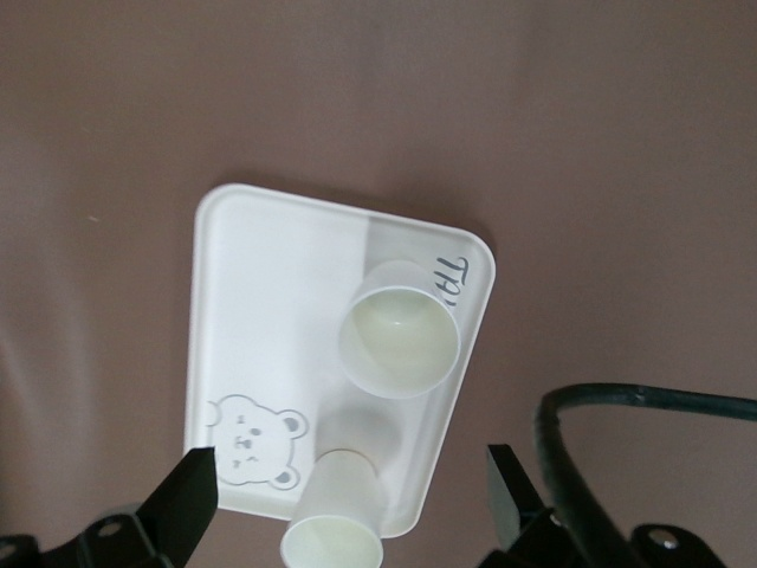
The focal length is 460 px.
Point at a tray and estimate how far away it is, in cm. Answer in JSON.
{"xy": [282, 259], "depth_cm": 34.4}
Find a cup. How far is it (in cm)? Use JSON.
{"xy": [398, 331], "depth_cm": 35.7}
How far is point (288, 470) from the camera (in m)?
0.419
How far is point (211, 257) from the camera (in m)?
0.346
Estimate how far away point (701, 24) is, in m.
0.280
